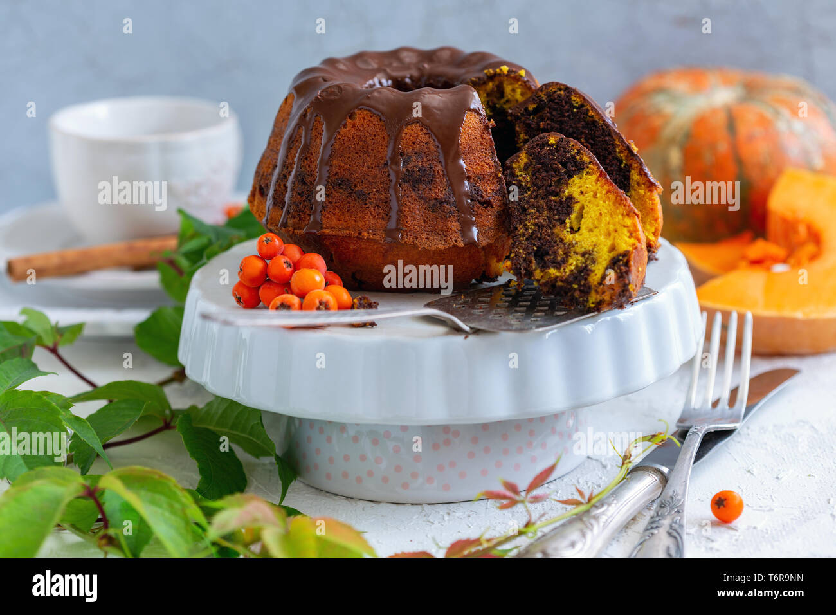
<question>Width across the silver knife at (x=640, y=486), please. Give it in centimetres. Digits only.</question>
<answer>1.6</answer>
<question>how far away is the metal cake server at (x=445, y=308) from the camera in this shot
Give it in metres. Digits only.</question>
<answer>0.576</answer>
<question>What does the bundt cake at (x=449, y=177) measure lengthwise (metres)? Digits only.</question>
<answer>0.194</answer>
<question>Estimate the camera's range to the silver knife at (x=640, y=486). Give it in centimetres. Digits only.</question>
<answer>57.7</answer>
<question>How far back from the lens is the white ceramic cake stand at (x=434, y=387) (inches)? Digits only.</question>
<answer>21.8</answer>
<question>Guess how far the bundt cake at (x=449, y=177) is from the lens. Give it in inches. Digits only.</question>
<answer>23.3</answer>
